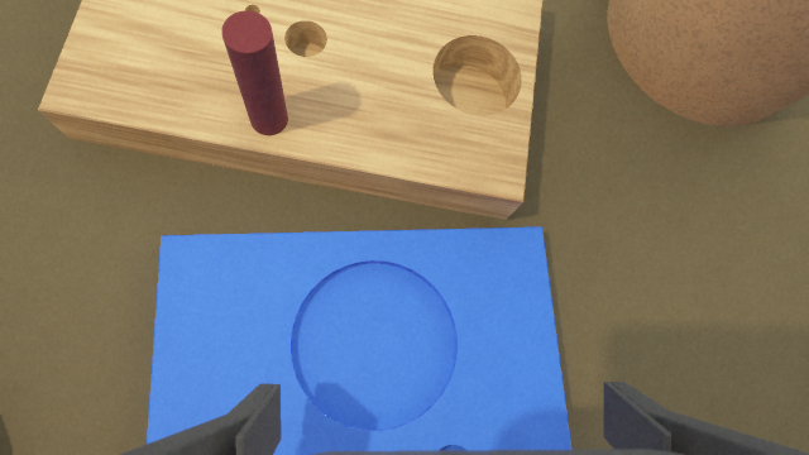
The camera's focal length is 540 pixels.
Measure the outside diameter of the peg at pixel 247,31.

Roughly 1.2 cm.

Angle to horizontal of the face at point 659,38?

Roughly 87 degrees.

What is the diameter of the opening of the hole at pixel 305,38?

Roughly 1.5 cm.

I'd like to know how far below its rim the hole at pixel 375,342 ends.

Roughly 0.4 cm.

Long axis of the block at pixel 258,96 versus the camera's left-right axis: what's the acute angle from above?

Roughly 9 degrees.

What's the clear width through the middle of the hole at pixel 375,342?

Roughly 5.4 cm.

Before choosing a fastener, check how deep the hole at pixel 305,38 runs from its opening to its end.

Roughly 1.3 cm.

